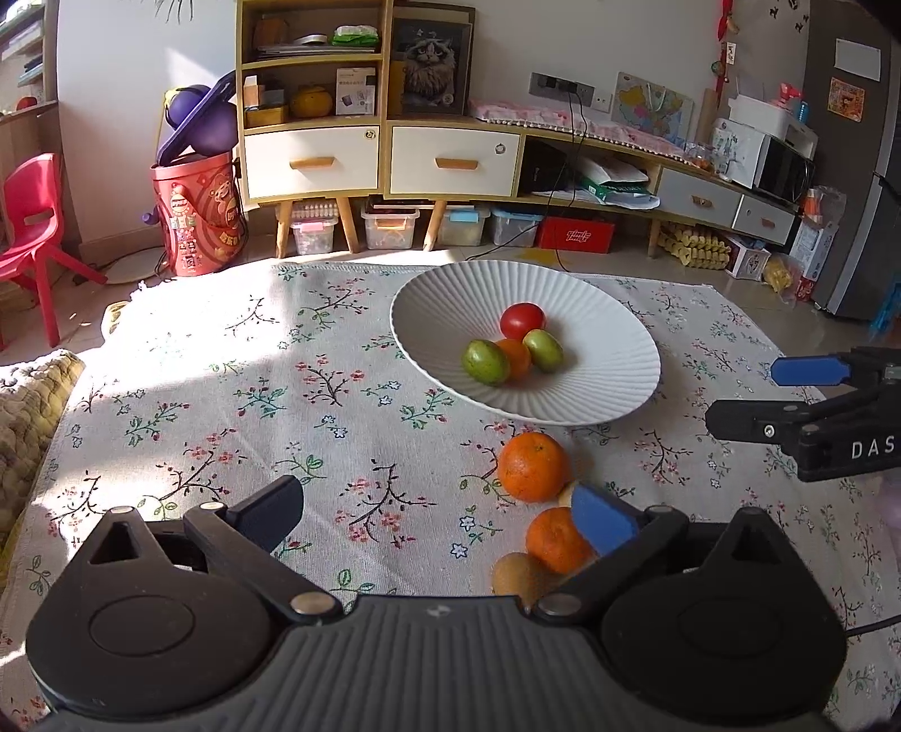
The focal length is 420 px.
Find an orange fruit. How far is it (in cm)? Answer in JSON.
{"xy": [533, 466], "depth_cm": 22.5}
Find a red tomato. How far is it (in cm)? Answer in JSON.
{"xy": [521, 318], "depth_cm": 33.4}
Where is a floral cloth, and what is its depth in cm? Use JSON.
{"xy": [242, 377], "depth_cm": 29.5}
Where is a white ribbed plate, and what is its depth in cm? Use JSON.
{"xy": [449, 306], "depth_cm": 34.9}
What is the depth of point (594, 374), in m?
0.311
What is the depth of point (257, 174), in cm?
95.0
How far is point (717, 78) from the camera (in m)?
1.119
